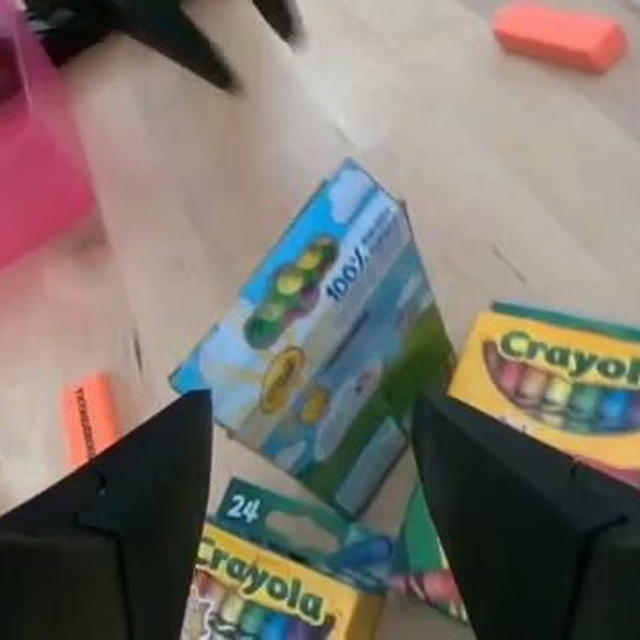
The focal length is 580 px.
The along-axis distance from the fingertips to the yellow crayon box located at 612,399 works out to 5.8 centimetres.
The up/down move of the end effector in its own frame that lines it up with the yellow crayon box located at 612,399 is 2.8 centimetres down.
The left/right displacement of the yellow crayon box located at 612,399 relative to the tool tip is 9.4 centimetres to the right.
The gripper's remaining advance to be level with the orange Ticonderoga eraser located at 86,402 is 14.2 centimetres.
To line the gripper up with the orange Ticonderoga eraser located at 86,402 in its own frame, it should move 9.4 centimetres to the left and 7.6 centimetres down.
